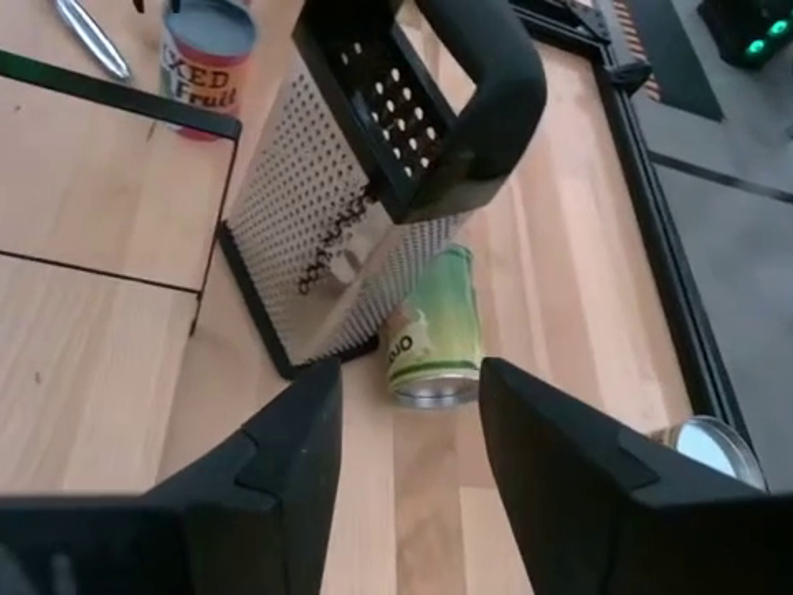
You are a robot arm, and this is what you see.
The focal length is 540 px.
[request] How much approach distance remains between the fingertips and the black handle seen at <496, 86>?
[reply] 9.9 centimeters.
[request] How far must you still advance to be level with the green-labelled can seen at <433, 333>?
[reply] 21.1 centimeters.
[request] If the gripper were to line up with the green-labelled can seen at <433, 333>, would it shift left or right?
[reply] Right.
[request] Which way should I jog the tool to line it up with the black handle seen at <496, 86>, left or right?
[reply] Right.
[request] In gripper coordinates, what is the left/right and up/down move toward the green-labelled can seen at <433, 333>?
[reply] 3.1 centimeters right and 8.4 centimeters down.
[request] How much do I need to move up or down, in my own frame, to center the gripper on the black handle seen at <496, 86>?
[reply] 5.9 centimeters up.
